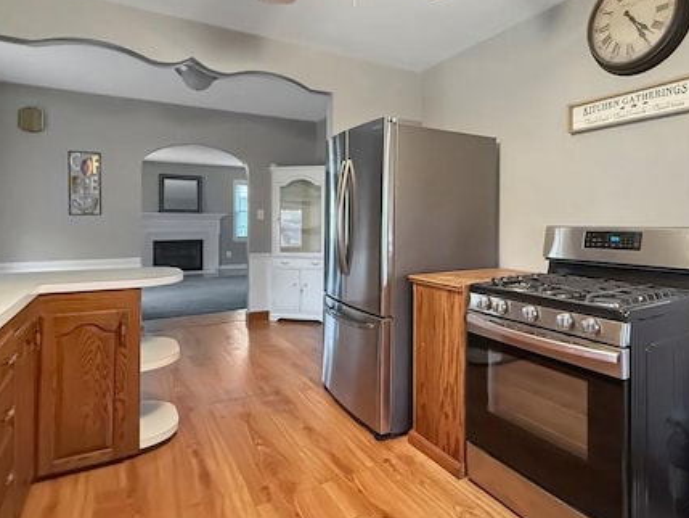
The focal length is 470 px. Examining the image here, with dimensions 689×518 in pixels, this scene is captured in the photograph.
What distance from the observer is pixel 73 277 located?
246cm

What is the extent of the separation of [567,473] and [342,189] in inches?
72.4

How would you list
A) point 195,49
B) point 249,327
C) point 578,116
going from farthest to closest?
point 249,327, point 195,49, point 578,116

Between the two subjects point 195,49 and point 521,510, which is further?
point 195,49

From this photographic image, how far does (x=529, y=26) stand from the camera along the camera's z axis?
8.29 ft

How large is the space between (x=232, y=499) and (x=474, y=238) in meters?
1.78

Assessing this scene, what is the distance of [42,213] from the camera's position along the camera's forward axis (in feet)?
17.0

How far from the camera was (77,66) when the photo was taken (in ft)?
14.2

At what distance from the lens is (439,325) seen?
230 centimetres

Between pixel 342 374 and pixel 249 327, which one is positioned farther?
pixel 249 327

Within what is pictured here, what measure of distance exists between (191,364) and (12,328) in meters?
2.31

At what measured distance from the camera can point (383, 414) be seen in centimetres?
257

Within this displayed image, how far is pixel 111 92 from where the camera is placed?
5.15 m

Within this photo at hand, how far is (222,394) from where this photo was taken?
334 centimetres

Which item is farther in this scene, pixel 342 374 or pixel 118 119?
pixel 118 119

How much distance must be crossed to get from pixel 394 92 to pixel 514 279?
205cm

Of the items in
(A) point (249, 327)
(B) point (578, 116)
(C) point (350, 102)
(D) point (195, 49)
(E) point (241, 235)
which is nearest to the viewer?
(B) point (578, 116)

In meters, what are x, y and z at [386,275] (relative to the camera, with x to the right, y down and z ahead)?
(0.24, 0.08, 2.50)

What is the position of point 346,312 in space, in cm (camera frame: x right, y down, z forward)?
(3, 31, 287)

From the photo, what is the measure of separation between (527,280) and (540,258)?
610 mm

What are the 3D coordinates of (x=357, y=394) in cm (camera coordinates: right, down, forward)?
(9, 77, 279)

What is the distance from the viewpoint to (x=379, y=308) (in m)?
2.55

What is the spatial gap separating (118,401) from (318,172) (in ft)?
11.2
